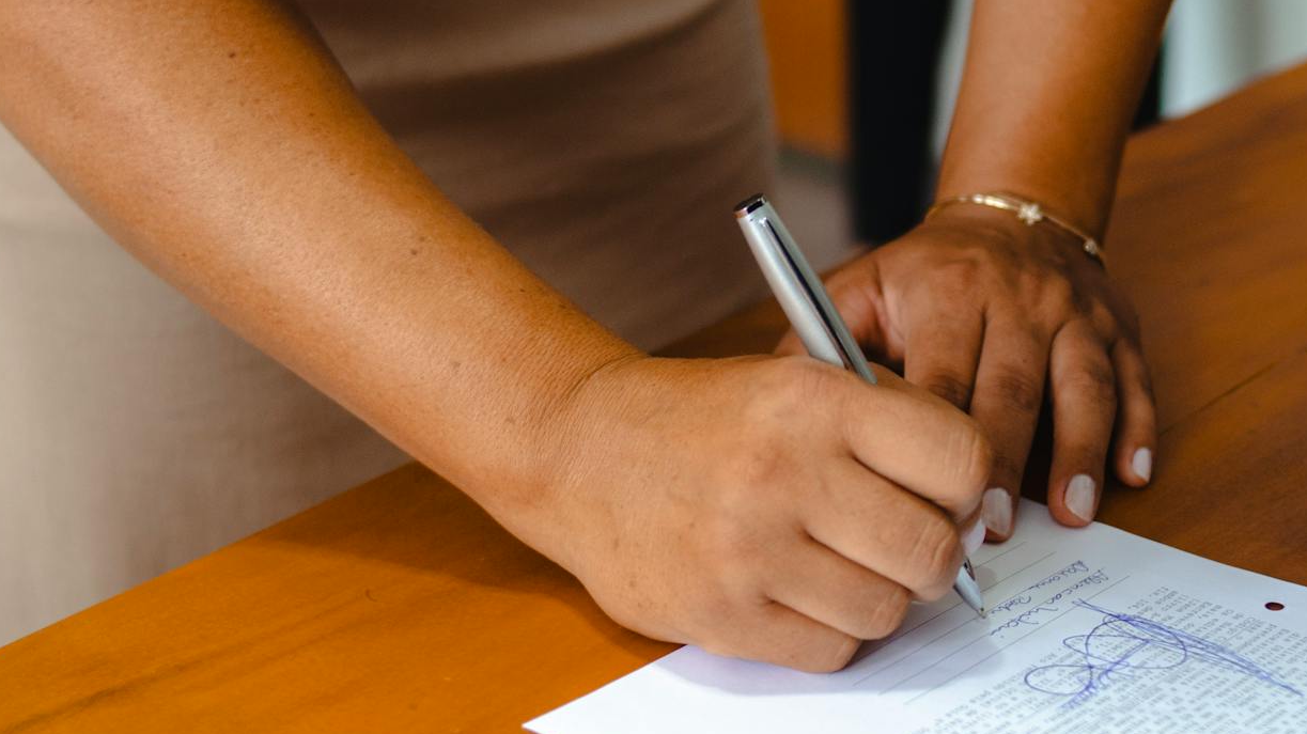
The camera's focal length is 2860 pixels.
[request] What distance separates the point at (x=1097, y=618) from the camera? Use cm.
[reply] 76.9 cm
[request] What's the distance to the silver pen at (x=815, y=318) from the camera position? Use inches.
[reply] 31.5 in
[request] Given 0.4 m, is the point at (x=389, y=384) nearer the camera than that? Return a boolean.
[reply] false
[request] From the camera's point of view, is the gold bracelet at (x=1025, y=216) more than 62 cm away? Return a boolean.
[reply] true
